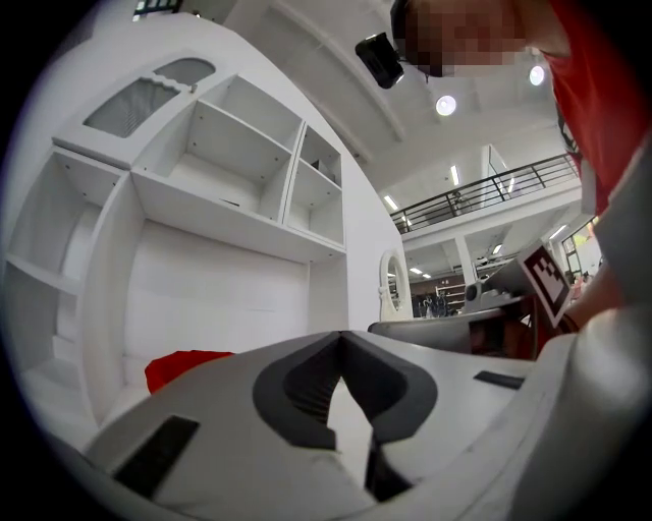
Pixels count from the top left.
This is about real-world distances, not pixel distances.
[request] How far would I have to move to get from the point at x=450, y=275 to the point at x=340, y=298 in a straight line? Reply in plain English.
[reply] Approximately 6.52 m.
[request] Please report the distance between the lens and the point at x=369, y=301. Reply in plain English.
[reply] The point at x=369, y=301 sits about 1.04 m away.
[request] Work out which of the point at x=436, y=188 and the point at x=340, y=298 is closer to the camera. Reply in plain English.
[reply] Pretty sure it's the point at x=340, y=298.
[request] Find the real distance, not the image one, between the point at x=278, y=143 and the point at x=369, y=301. Reply in plain English.
[reply] 1.02 m
[request] If I'm looking through this camera, how far away is the point at x=419, y=198? Reply in plain English.
[reply] I'd say 4.50 m.
[request] What's the z-distance of the point at x=373, y=120 from the camera? Reply in plain English.
[reply] Looks like 3.08 m.
